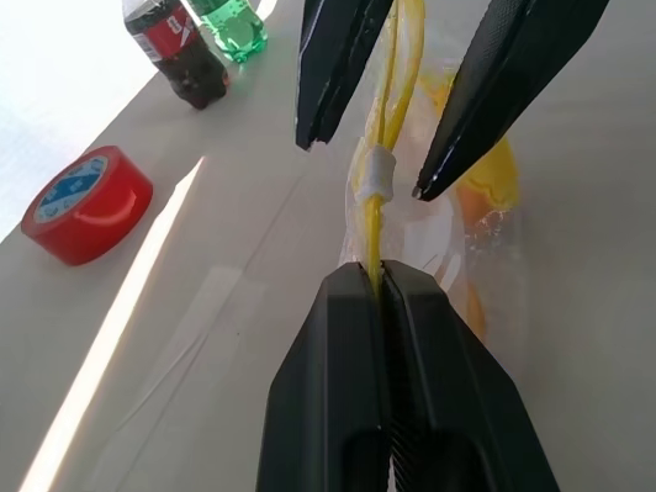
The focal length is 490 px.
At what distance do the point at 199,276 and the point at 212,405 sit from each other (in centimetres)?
10.7

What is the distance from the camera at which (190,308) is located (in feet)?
1.052

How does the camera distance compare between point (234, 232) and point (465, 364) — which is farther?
point (234, 232)

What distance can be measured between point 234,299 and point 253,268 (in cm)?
2.4

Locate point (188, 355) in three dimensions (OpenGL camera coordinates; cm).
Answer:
(-8.4, -6.6, -29.2)

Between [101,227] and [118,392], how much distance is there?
180 mm

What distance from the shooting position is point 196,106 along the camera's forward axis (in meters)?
0.549

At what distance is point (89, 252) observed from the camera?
436mm

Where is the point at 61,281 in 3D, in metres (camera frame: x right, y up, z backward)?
(-0.247, -0.033, -0.448)

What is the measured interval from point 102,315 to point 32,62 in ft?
1.898

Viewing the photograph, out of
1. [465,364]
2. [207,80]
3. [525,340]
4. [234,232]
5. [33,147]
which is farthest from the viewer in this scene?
[33,147]

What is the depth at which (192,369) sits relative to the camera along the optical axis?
11.12 inches

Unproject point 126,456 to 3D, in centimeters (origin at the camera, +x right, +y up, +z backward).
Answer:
(-11.0, -11.5, -26.5)

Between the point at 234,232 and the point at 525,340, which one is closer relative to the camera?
the point at 525,340

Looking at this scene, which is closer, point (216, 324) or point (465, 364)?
point (465, 364)

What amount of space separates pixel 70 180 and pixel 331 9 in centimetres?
46.2

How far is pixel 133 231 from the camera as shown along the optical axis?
17.39 inches

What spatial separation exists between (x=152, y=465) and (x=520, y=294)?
20.2 cm

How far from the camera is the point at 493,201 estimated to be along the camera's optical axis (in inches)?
8.41

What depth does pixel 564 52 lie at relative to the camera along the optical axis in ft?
0.263

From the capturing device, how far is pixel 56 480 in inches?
11.08

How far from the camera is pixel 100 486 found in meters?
0.261

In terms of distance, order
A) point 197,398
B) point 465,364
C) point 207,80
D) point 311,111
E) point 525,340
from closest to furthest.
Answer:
1. point 465,364
2. point 311,111
3. point 525,340
4. point 197,398
5. point 207,80
